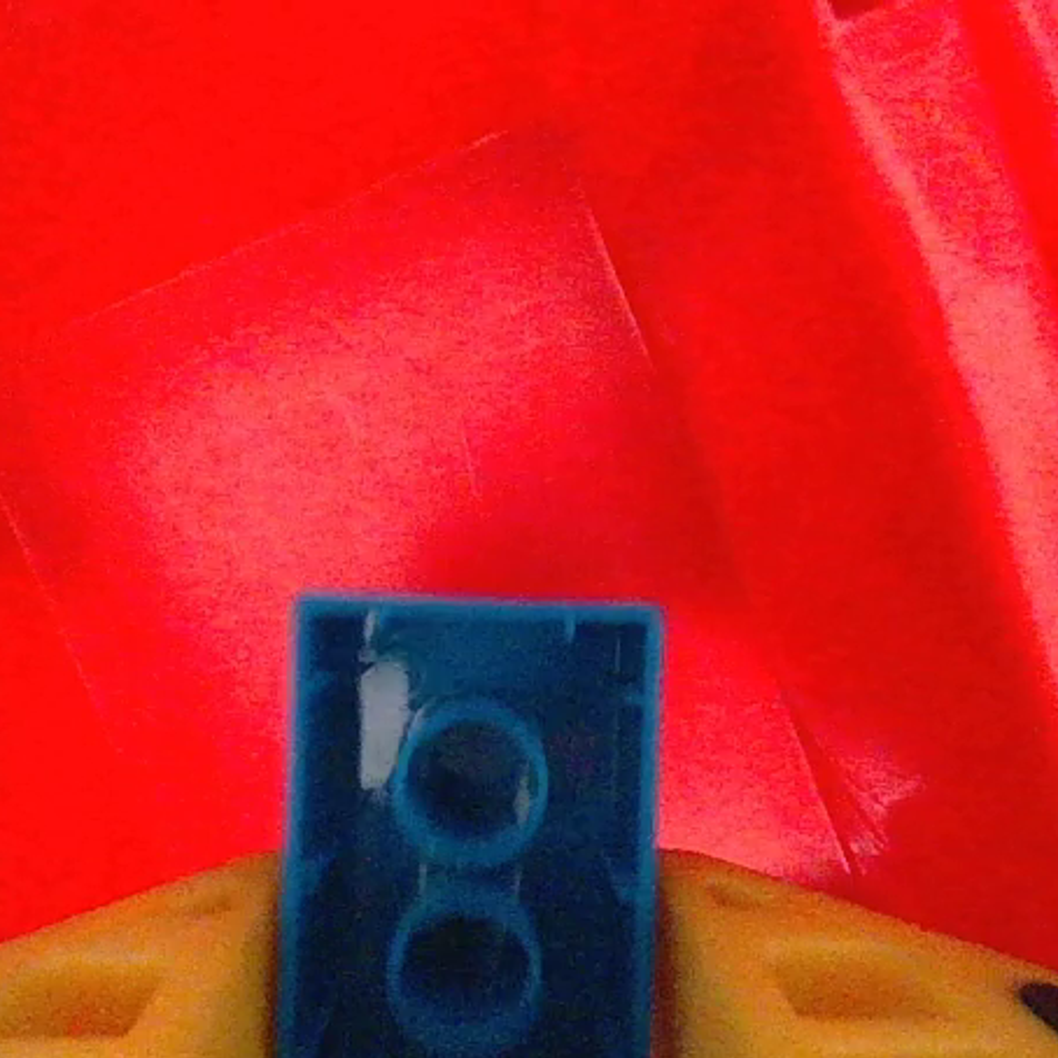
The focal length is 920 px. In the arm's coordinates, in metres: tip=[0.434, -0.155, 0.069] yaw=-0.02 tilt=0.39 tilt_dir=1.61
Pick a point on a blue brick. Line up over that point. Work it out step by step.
Blue brick: pixel (474, 793)
Going straight down, the gripper lands at: (470, 899)
Gap right in the image ≈ 0.001 m
Gap up in the image ≈ 0.013 m
Image right, in the arm's axes = (cos(yaw), sin(yaw)) = (cos(-0.02), sin(-0.02)) = (1.000, -0.020)
Image up, in the arm's axes = (-sin(yaw), cos(yaw)) = (0.020, 1.000)
Move = gap right × image right + gap up × image up = 0.001 × (1.000, -0.020) + 0.013 × (0.020, 1.000) = (0.001, 0.013) m
Goal = tip + move = (0.434, -0.155) + (0.001, 0.013) = (0.435, -0.142) m
Length of the move = √(0.001² + 0.013²) = 0.013 m
Lined up already (within 0.02 m)? 0.013 < 0.02, so yes
